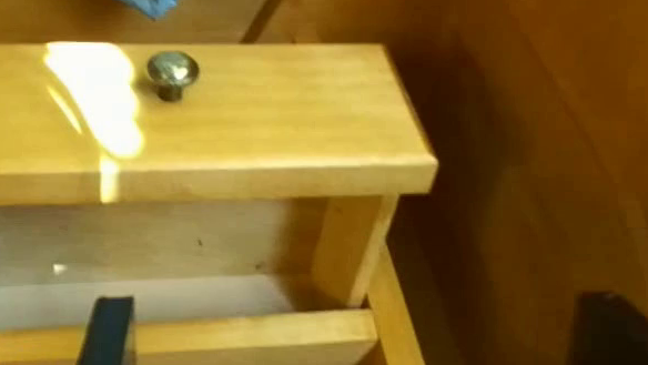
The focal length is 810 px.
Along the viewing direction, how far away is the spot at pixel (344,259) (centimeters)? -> 41.7 cm
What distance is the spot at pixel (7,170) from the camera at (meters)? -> 0.292 m
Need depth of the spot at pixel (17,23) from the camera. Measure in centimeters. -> 51.1 cm
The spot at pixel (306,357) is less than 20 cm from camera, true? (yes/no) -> no
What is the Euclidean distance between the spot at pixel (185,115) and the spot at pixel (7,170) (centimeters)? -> 7.5 cm
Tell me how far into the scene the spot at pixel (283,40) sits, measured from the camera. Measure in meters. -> 0.542 m
